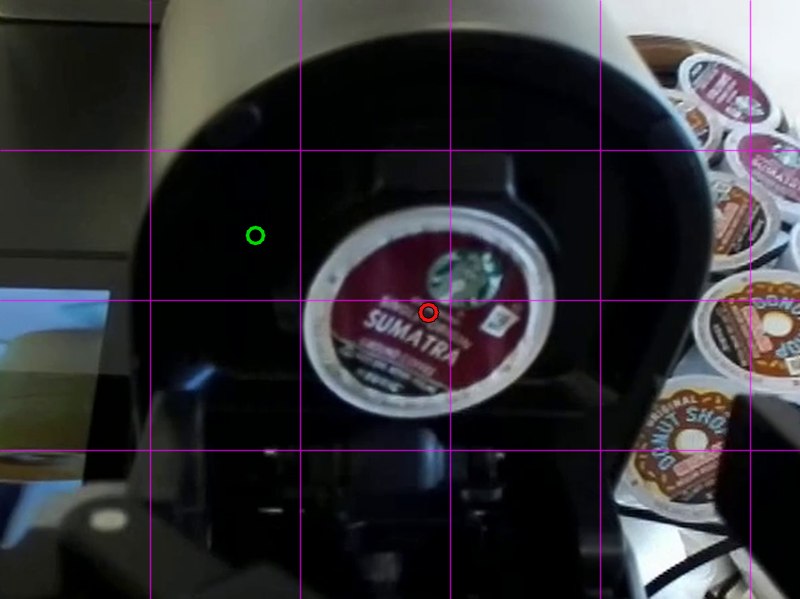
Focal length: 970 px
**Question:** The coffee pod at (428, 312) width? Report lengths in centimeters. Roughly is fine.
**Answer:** 5 cm.

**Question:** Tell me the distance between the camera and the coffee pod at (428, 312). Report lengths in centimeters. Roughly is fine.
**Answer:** 20 cm.

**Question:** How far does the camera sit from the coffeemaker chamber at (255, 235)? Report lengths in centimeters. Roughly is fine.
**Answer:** 19 cm.

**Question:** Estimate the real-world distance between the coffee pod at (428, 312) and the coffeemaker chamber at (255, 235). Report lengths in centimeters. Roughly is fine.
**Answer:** 4 cm.

